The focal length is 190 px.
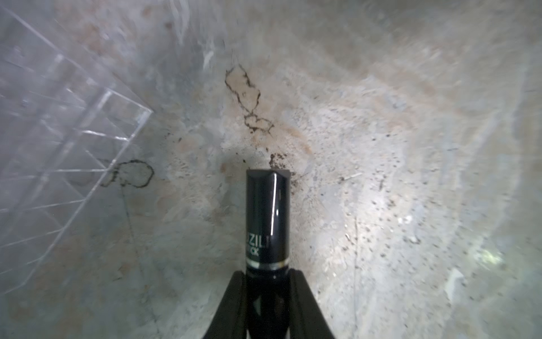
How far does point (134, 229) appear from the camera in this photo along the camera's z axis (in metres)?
0.127

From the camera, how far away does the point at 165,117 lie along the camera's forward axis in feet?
0.409

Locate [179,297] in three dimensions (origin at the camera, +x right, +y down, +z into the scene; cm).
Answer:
(-5.8, 7.7, 12.6)

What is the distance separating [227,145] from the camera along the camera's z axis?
4.84 inches

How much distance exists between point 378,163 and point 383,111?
0.100ft

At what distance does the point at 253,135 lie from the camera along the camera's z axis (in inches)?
4.81

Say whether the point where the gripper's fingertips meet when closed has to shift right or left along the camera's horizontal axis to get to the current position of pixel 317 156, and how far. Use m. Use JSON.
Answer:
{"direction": "right", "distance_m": 0.031}

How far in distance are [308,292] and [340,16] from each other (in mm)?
145

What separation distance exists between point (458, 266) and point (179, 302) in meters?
0.179

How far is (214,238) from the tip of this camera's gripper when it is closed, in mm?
46

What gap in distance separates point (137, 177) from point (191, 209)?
4.2 cm

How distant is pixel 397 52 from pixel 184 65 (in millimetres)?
135

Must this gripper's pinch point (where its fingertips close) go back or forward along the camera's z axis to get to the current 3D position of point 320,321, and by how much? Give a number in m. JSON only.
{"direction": "back", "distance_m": 0.033}

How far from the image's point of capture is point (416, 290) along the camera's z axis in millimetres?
119

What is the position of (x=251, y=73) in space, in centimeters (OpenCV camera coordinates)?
(-1.0, -5.9, 12.2)

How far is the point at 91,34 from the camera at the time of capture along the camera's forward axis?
126mm

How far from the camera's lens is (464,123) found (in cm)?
11.6

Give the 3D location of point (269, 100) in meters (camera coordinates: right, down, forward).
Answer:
(0.001, -0.043, 0.121)

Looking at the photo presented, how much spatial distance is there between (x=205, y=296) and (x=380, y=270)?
0.113 meters

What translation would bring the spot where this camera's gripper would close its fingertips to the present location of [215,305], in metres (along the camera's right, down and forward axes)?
(-0.034, 0.030, 0.029)

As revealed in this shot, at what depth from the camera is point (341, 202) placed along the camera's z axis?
0.120 m

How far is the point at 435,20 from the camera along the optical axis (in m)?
0.116
